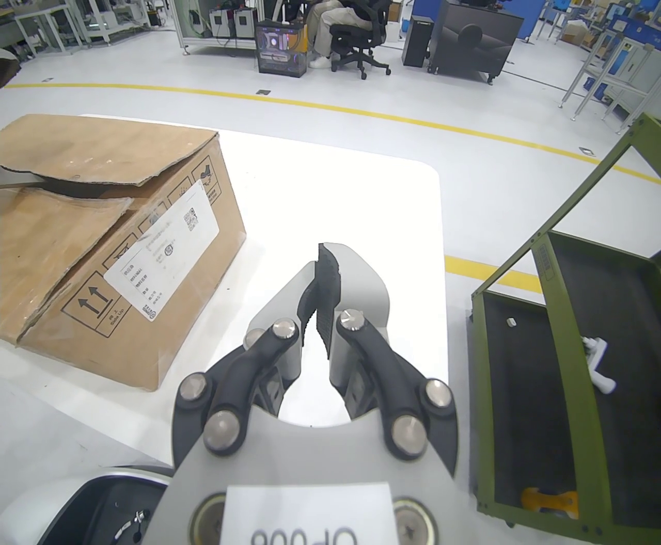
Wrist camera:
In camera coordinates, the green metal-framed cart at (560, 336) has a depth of 495 mm.
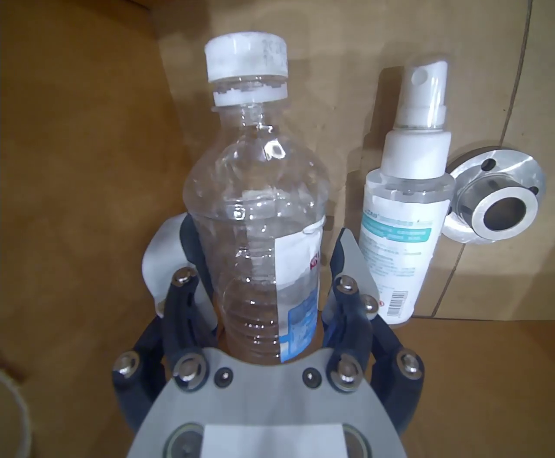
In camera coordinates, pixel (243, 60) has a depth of 67 mm.
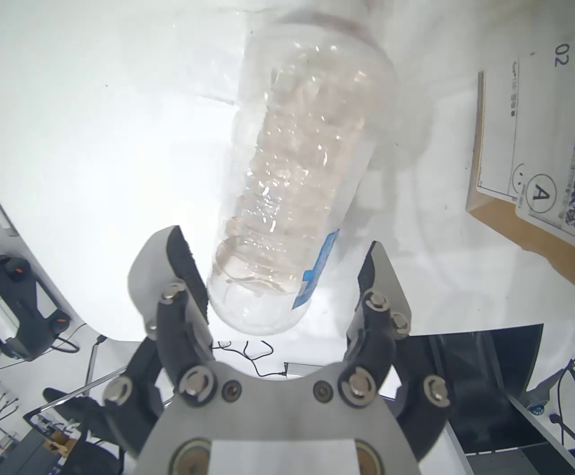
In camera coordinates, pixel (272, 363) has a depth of 1200 mm.
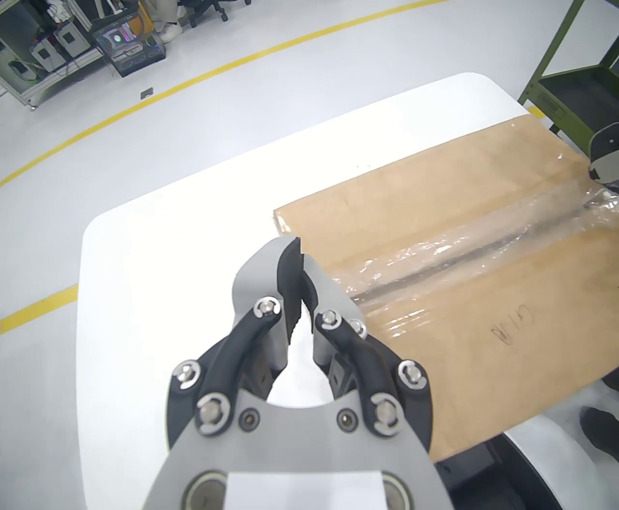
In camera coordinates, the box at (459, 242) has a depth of 204 mm.
